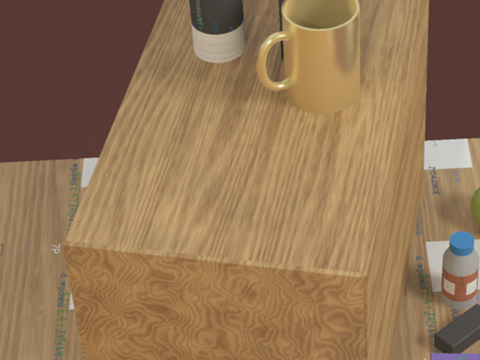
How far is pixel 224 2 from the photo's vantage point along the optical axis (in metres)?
1.69

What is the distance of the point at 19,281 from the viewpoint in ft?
6.52

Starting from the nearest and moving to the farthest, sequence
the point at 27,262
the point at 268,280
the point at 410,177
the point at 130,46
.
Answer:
the point at 268,280 → the point at 410,177 → the point at 27,262 → the point at 130,46

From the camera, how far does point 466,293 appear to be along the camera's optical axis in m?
1.89

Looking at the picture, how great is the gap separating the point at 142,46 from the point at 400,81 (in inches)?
74.26

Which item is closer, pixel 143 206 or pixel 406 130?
pixel 143 206

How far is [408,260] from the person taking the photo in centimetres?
196.1

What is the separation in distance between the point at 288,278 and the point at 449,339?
1.327 ft

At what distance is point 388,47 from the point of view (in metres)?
1.75

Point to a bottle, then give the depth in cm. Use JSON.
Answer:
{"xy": [460, 272], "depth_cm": 186.1}

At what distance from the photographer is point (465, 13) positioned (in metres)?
3.55

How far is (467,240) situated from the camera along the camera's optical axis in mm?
1854

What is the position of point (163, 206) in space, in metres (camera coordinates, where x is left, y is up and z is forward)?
(0.079, -0.027, 1.573)

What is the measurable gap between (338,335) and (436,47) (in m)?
2.01

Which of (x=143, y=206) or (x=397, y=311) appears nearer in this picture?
(x=143, y=206)

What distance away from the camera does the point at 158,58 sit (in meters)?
1.76

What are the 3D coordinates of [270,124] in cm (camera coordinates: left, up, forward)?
(-3.3, 6.1, 166.0)

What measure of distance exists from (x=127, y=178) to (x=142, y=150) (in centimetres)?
4.7
